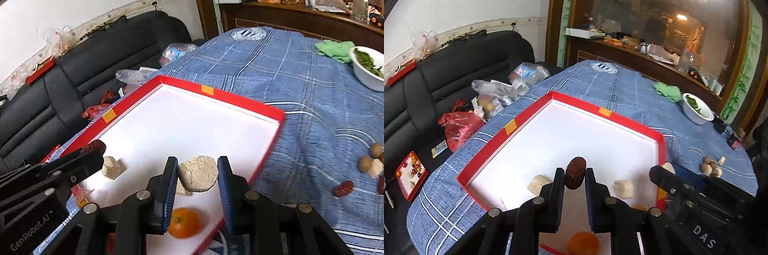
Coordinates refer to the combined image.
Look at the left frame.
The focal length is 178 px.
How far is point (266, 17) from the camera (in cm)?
72.6
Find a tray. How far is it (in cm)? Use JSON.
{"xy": [220, 95], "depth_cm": 26.6}
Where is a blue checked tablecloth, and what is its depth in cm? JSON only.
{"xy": [298, 89], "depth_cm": 27.4}
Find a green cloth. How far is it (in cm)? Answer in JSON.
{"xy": [333, 48], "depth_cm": 34.9}
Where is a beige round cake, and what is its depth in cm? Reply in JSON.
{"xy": [198, 173], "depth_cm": 10.3}
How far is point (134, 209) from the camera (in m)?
0.063
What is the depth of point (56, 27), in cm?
76.3
